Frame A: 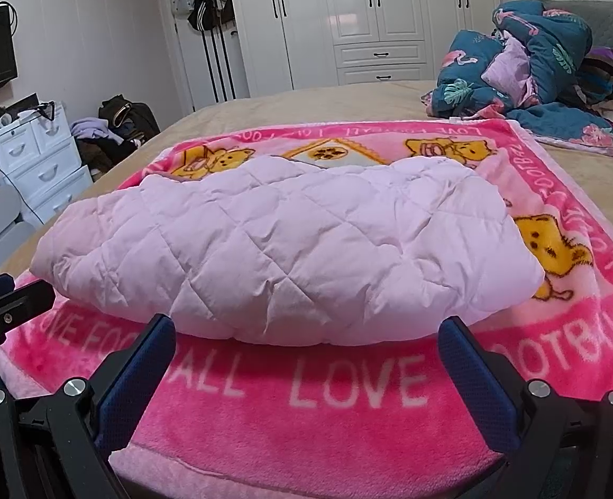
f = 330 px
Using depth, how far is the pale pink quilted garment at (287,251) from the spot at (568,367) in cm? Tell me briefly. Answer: Approximately 27.8 cm.
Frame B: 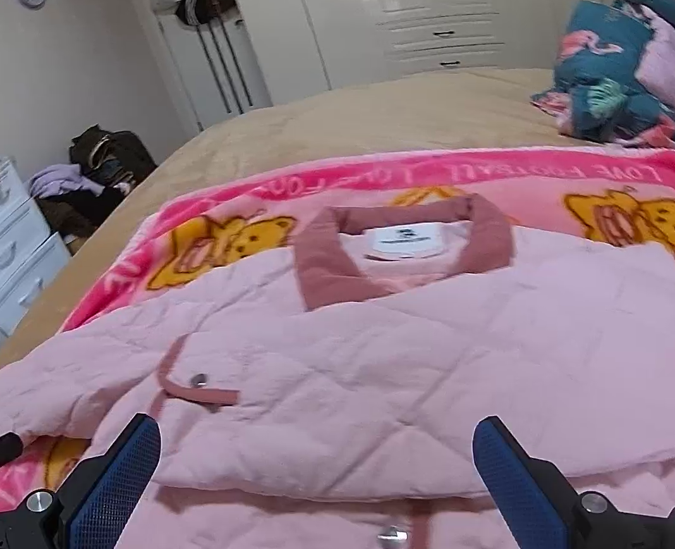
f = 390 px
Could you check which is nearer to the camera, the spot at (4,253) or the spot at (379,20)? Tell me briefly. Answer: The nearer one is the spot at (4,253).
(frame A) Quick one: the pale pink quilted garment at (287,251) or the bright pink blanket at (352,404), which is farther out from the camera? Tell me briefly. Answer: Probably the pale pink quilted garment.
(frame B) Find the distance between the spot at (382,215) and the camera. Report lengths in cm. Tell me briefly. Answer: Depth: 46.7 cm.
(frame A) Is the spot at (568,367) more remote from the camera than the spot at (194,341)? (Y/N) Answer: N
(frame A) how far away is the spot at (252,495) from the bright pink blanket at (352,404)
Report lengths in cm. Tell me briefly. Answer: 11.3 cm or so.
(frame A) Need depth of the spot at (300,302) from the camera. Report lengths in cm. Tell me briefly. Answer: About 25.9 cm from the camera.
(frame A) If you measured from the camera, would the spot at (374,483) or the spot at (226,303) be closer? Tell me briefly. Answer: the spot at (374,483)
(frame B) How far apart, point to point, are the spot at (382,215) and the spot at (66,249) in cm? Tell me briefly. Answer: Approximately 148.9 cm.
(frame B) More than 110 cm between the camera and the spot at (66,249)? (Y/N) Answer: Y
